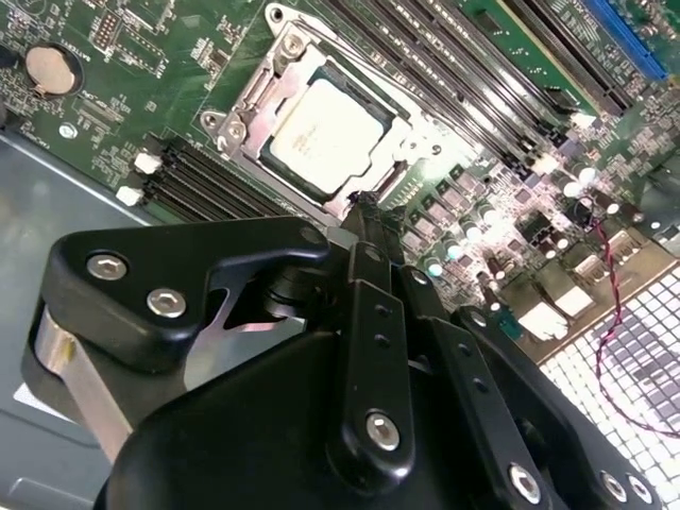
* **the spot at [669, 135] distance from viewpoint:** 8.0 inches.
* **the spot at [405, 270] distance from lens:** 4.9 inches.
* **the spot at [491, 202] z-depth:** 8.7 inches.
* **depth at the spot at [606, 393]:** 7.5 inches.
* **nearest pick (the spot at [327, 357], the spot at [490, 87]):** The spot at [327, 357].
